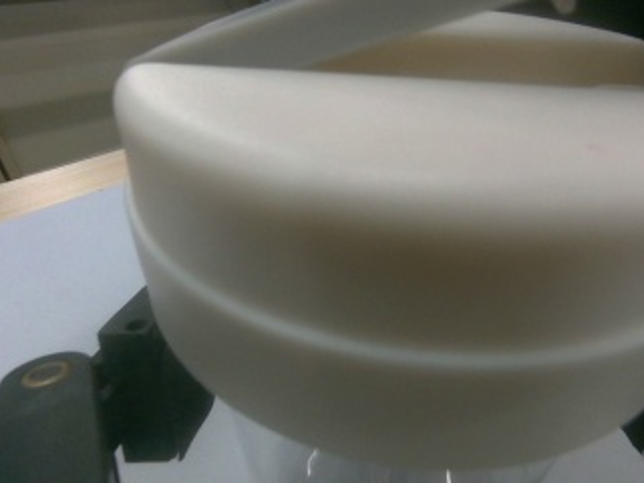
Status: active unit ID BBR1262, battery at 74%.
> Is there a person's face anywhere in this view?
No, there isn't.
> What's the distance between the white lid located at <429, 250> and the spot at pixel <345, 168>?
Taking depth into account, the white lid located at <429, 250> and the spot at pixel <345, 168> are 0.4 in apart.
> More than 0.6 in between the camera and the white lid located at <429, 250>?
Yep.
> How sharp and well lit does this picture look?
It is rather soft and blurry, with fairly dim lighting.
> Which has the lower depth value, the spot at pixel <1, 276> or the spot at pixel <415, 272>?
Looking at the spot at pixel <1, 276> and the spot at pixel <415, 272>, what sits nearer the lens is the spot at pixel <415, 272>.
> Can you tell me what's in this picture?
A large off-white plastic lid on a clear container fills most of the view, with black gripper parts at the lower left, a pale grey surface behind it and a wooden edge further back.
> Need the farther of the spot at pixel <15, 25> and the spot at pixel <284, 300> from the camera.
In this photo, of the spot at pixel <15, 25> and the spot at pixel <284, 300>, the more distant one is the spot at pixel <15, 25>.
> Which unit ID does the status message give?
The unit ID is BBR1262.
